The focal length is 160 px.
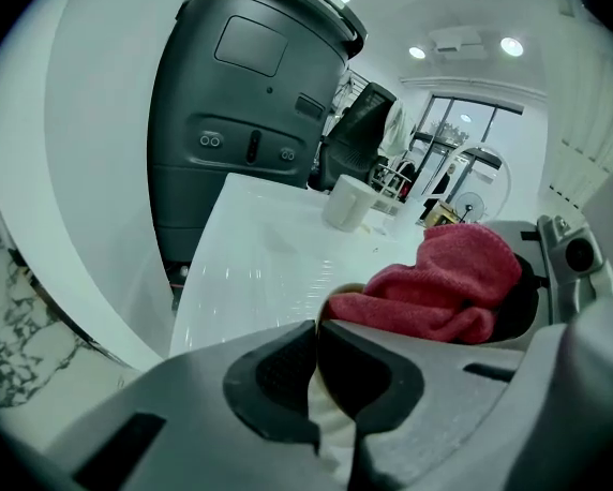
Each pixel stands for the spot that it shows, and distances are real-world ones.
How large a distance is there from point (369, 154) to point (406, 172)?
13.868ft

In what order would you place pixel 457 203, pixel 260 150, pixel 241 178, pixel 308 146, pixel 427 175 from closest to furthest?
pixel 241 178
pixel 260 150
pixel 308 146
pixel 457 203
pixel 427 175

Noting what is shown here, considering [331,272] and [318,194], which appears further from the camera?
[318,194]

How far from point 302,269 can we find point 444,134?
6545mm

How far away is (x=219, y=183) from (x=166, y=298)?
0.429 meters

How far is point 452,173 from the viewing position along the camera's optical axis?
10.313 ft

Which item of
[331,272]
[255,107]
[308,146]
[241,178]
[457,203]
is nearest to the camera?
[331,272]

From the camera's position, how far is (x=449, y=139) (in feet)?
11.121

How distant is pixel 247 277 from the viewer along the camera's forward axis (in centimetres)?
14.9

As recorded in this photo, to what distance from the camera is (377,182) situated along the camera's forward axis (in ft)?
10.095

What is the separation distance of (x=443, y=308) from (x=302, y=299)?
12.8cm

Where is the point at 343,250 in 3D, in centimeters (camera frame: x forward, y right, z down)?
(27.7, 6.4, 0.9)

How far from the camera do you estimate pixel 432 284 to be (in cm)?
6.7

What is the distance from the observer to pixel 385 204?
10.551 feet

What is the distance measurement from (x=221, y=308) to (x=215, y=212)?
0.130 metres

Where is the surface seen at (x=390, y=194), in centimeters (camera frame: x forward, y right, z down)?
(321.4, 184.7, -112.3)

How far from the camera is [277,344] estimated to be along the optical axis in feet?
0.230

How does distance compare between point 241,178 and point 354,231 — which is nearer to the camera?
point 241,178

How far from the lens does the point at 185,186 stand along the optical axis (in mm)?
361

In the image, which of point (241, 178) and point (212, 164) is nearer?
point (241, 178)

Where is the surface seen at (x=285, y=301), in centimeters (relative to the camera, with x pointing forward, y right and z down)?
(15.3, -2.1, 5.5)

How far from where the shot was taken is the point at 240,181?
28.6 centimetres

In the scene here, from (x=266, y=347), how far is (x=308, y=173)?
0.632 metres
